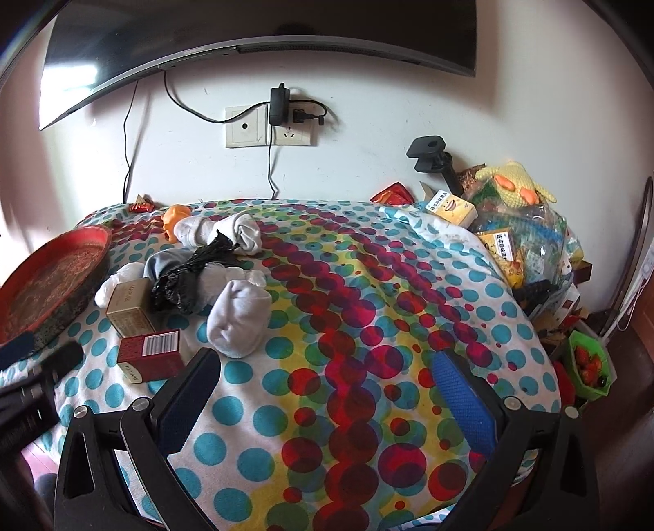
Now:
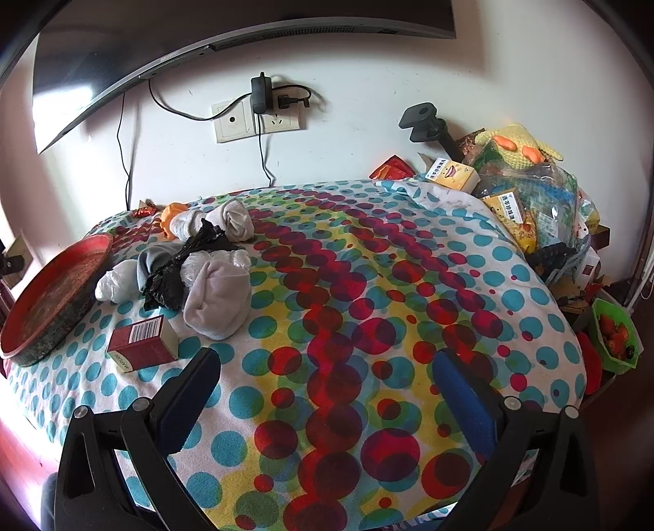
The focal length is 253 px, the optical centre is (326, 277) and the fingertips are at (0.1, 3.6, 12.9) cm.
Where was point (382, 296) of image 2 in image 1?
[391, 325]
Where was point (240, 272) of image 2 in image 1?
[263, 294]
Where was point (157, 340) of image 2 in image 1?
[175, 355]
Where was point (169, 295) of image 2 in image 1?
[175, 304]
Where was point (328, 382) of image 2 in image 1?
[346, 402]
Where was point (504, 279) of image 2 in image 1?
[494, 314]
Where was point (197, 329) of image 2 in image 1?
[219, 348]
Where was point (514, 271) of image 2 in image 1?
[503, 307]
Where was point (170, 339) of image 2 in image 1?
[185, 353]
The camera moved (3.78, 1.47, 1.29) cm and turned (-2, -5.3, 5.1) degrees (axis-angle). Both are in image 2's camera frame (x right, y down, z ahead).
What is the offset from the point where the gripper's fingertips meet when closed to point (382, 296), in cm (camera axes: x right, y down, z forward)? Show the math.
Match in image 1: (391, 325)
Lens distortion: small
Without the rotation = (391, 325) rotated by (2, 5.3, -5.1) degrees = (420, 310)
Shift in x = 420 − 382 = 38 px
Pixels from centre = 420 − 326 = 94 px
Depth = (focal length × move right − pixels from centre × move ahead) / shift = (253 × 3.78 − 94 × 1.29) / 38 = (956.34 − 121.26) / 38 = 835.08 / 38 = 22.0 cm
Right of the camera = (x − centre x) × depth / focal length = (382 − 326) × 22.0 / 253 = 4.9 cm
Down from the camera = (y − centre y) × depth / focal length = (296 − 277) × 22.0 / 253 = 1.7 cm
From the fingertips = (right, down, depth) − fingertips = (4.9, 1.7, 22.0) − (0.1, 3.6, 12.9) = (4.8, -1.9, 9.1) cm
If I closed now, would that point be between the fingertips? no
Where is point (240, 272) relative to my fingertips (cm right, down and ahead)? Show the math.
Match in image 1: (263, 294)
Lens distortion: small
Without the rotation = (263, 294) rotated by (2, 5.3, -5.1) degrees = (289, 289)
Shift in x = 289 − 240 = 49 px
Pixels from centre = 289 − 326 = -37 px
Depth = (focal length × move right − pixels from centre × move ahead) / shift = (253 × 3.78 − (-37) × 1.29) / 49 = (956.34 − (-47.73)) / 49 = 1004.07 / 49 = 20.5 cm
Right of the camera ≈ -7.2 cm
Down from the camera ≈ -0.4 cm
From the fingertips = (right, down, depth) − fingertips = (-7.2, -0.4, 20.5) − (0.1, 3.6, 12.9) = (-7.3, -4.0, 7.6) cm
If I closed now, would that point be between the fingertips? no
